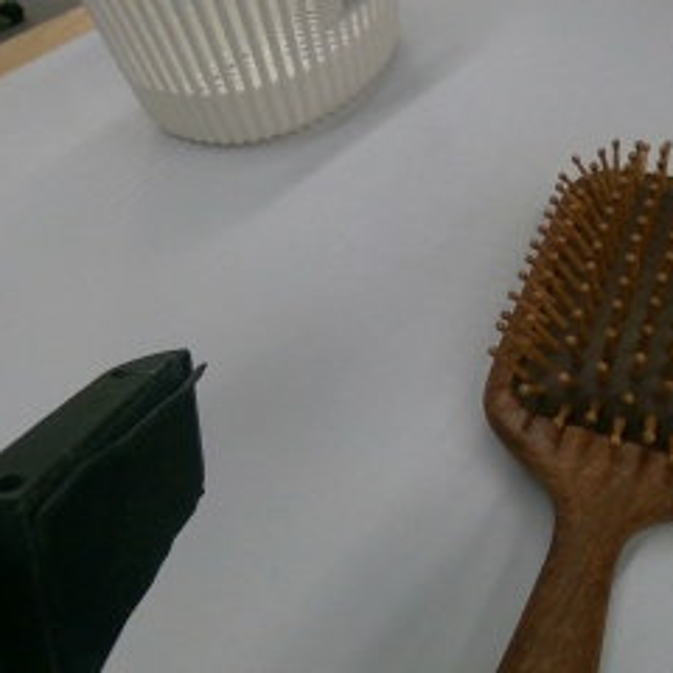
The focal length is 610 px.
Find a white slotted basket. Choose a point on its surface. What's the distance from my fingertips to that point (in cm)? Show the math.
Where the fingertips would meet: at (464, 377), depth ≈ 11.4 cm
White slotted basket: at (239, 68), depth ≈ 26.0 cm
Forward = object depth - fingertip depth = 26.0 - 11.4 = 14.6 cm
Right of the fingertips ≈ -8.4 cm
Down from the fingertips ≈ -12.3 cm
Distance = √(forward² + right² + down²) = √(14.6² + (-8.4)² + (-12.3)²) = 20.9 cm
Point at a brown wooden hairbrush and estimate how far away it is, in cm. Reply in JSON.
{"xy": [646, 329], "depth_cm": 16.5}
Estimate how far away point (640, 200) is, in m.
0.213
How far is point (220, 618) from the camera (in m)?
0.170
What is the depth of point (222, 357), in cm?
22.3
